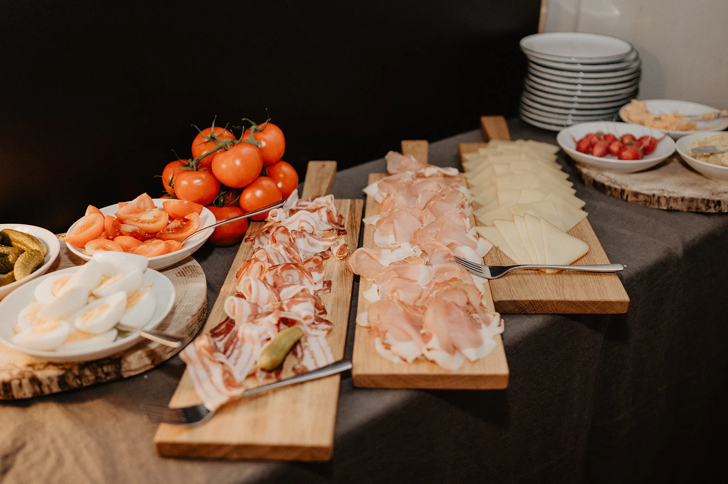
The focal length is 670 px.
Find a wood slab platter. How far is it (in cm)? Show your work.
Pixel: (283, 406)
Edges: (240, 456), (336, 163)
Span in the image = √((336 - 240)² + (456 - 163)²) = 308 px
Actual span ≈ 27.6 cm
Distance from the camera = focal length · actual span / span in the image = 670 · 27.6 / 308 = 60.0 cm
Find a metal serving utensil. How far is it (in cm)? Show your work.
Pixel: (207, 413)
Edges: (151, 420), (351, 364)
Span in the image = √((351 - 151)² + (420 - 364)²) = 208 px
Actual span ≈ 18.7 cm
Distance from the camera = focal length · actual span / span in the image = 670 · 18.7 / 208 = 60.2 cm
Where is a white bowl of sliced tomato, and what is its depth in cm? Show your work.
Pixel: (141, 230)
Edges: (64, 236), (214, 223)
Span in the image = √((214 - 64)² + (236 - 223)²) = 151 px
Actual span ≈ 17.9 cm
Distance from the camera = focal length · actual span / span in the image = 670 · 17.9 / 151 = 79.4 cm
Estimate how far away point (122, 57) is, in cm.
87.4
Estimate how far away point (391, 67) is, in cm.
114.0
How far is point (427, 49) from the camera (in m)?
1.166
